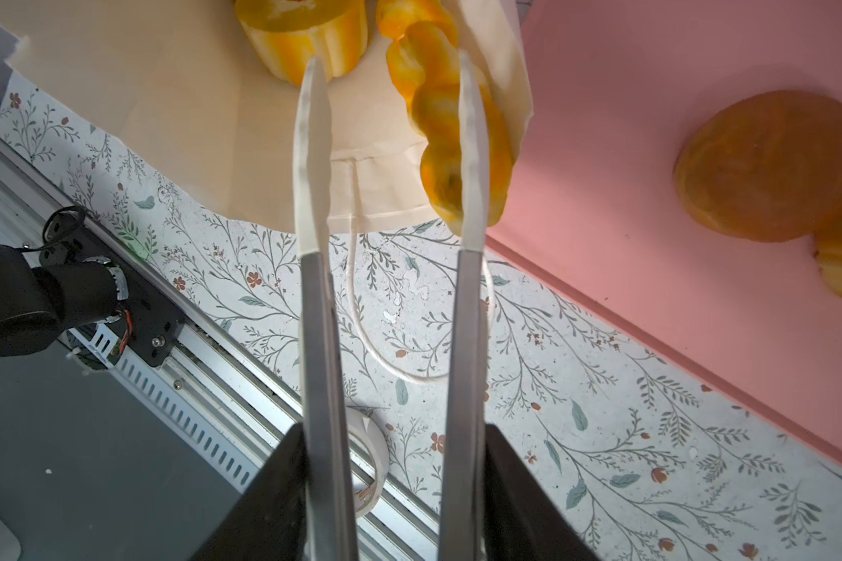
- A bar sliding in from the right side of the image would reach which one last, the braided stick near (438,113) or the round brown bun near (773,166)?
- the braided stick
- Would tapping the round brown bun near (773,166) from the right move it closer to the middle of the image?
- yes
